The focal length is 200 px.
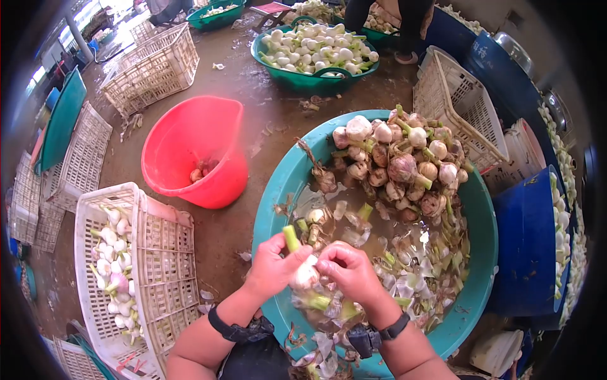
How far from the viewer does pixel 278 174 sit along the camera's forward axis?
0.410 m

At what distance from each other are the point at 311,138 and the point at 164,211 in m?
0.422

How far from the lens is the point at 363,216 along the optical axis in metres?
0.493

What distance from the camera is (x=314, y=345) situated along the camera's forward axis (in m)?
0.319

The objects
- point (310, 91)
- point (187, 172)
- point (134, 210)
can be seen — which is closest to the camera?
point (134, 210)

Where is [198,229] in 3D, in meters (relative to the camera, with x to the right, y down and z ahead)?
(-0.334, 0.123, 0.564)

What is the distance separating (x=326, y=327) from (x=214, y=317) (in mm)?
300

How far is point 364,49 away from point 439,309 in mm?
1049

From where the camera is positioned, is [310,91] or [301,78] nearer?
[301,78]

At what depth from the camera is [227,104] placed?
0.458 m

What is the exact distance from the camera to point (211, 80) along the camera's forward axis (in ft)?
2.663

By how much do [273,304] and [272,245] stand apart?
0.494ft

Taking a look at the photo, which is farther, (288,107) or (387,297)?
(288,107)

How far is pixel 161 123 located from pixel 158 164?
11.3cm

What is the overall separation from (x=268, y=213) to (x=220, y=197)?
0.563 feet

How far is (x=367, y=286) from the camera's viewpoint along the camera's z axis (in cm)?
24.0

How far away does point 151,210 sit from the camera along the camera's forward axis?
35.4 centimetres

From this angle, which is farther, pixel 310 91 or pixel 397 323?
pixel 310 91

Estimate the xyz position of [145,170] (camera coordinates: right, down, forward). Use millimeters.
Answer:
(-368, -52, 350)

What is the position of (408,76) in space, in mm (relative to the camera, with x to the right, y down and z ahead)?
(688, -733, 932)

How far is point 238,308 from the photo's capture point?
0.744ft

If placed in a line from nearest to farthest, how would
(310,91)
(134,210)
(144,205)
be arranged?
(134,210) → (144,205) → (310,91)

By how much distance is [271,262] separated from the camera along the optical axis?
0.849 feet
